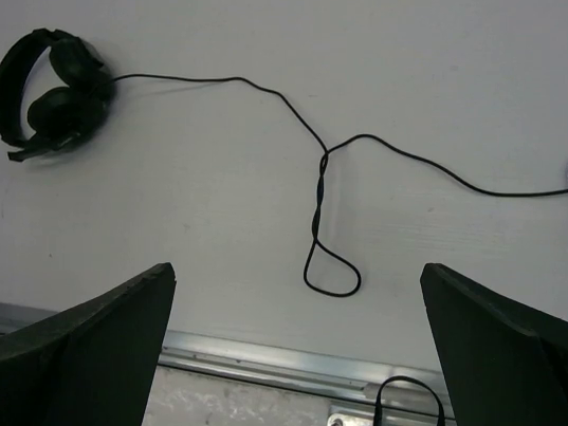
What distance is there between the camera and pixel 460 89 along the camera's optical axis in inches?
15.96

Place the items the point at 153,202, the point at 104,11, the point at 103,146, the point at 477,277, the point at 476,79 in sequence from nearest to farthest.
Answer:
1. the point at 477,277
2. the point at 476,79
3. the point at 153,202
4. the point at 103,146
5. the point at 104,11

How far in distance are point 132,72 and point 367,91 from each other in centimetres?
31.9

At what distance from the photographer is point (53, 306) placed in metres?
0.523

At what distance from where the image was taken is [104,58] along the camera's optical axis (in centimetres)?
58.0

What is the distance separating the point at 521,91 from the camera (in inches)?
15.18

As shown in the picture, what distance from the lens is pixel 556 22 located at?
0.387 meters

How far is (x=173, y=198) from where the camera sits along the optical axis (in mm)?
494

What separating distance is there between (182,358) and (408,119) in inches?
13.57

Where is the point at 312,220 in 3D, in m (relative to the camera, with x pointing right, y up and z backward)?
(0.030, -0.008, -0.432)

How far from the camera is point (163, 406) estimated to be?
0.442 m

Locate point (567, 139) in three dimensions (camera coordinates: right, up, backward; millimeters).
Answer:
(259, 68, -364)

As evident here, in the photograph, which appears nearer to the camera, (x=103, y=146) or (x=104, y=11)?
(x=103, y=146)

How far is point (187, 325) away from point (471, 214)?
0.313 m

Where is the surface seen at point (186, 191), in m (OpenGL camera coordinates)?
(-0.113, 0.025, -0.490)

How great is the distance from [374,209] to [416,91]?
13.1 cm

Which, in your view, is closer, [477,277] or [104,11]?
[477,277]

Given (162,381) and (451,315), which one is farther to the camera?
(162,381)

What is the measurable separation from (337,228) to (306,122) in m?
0.125

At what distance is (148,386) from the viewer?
0.415ft

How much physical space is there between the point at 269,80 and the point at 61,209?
0.317 m

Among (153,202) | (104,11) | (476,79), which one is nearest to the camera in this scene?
(476,79)

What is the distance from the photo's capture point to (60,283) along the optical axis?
0.526 meters
